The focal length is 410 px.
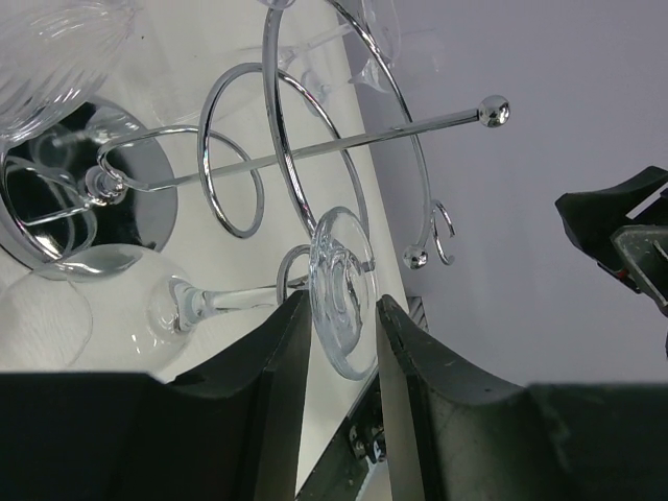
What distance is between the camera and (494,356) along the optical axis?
90.3cm

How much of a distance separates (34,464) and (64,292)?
312 millimetres

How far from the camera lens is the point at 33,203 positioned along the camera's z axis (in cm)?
27.5

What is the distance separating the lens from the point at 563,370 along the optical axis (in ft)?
2.753

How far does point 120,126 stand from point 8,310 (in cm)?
16.3

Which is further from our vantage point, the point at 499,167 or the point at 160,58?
the point at 499,167

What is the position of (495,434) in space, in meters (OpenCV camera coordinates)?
(0.015, 0.017, 0.038)

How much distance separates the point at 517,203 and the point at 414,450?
30.64 inches

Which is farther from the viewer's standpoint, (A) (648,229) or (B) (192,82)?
(B) (192,82)

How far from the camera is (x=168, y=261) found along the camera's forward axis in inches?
14.72

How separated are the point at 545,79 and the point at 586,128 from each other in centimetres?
10.5

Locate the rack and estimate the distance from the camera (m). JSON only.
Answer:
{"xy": [137, 223], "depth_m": 0.340}

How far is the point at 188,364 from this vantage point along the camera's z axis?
386mm

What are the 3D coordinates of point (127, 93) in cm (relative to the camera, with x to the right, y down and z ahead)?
(-18.7, -13.9, 35.6)

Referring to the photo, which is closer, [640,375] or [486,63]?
[486,63]

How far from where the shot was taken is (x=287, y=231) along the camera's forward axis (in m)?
0.537

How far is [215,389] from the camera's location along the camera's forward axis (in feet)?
0.219

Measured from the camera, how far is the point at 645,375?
2.517 ft

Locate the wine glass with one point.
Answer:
(224, 301)
